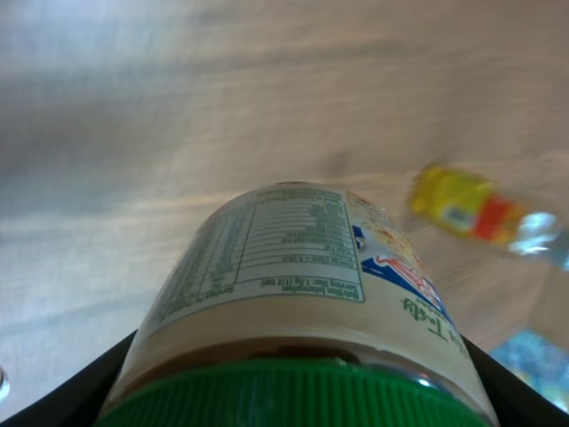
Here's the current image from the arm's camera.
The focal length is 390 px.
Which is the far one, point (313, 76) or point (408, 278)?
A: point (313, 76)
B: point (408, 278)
A
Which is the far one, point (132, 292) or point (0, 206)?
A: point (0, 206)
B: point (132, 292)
B
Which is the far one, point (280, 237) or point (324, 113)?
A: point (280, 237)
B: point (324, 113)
B
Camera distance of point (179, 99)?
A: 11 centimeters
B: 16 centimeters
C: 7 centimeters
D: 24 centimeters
D
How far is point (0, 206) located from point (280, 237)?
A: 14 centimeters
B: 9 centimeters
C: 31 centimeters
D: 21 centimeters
D
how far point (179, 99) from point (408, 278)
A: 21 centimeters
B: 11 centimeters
A
